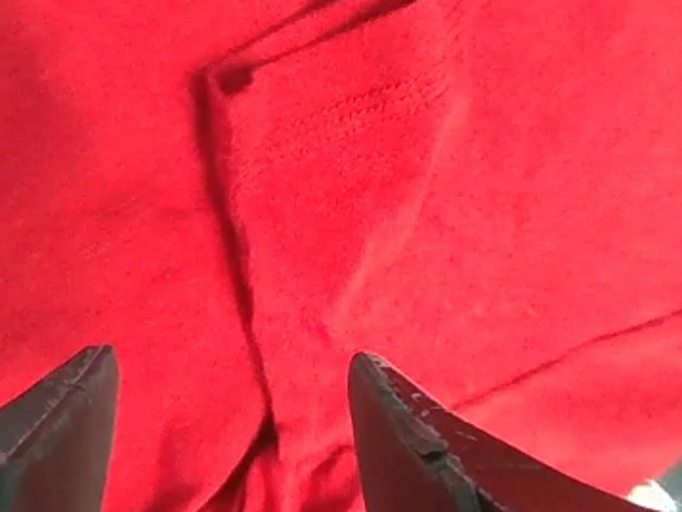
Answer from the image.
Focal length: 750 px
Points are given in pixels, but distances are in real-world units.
Straight-line distance, the spot at <627, 159> to the spot at <405, 352>: 9.7 centimeters.
The z-distance from the camera to the spot at <541, 218> is 24.5 centimeters.
distance from the spot at <207, 170> to the spot at <104, 121> is roughly 2.9 centimeters
Between the spot at <207, 170> and the spot at <627, 159>, the greater distance from the camera belongs to the spot at <627, 159>.
The spot at <352, 235> is at a depth of 20.3 centimeters.
The distance between the lens and the spot at <405, 352> is 23.2 centimeters.
